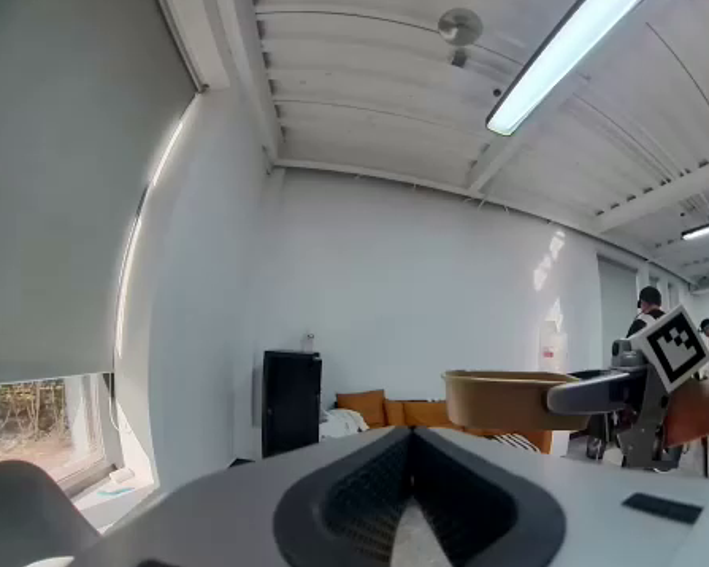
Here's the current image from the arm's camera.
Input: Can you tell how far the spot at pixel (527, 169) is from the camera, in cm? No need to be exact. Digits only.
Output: 189
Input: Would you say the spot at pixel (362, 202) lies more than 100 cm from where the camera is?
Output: yep
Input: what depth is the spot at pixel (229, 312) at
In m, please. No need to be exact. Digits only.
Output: 1.83
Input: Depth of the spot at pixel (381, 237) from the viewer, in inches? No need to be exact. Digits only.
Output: 88
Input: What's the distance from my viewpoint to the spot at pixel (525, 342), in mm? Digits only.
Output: 2040
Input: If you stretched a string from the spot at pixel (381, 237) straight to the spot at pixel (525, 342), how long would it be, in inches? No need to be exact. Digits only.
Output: 73
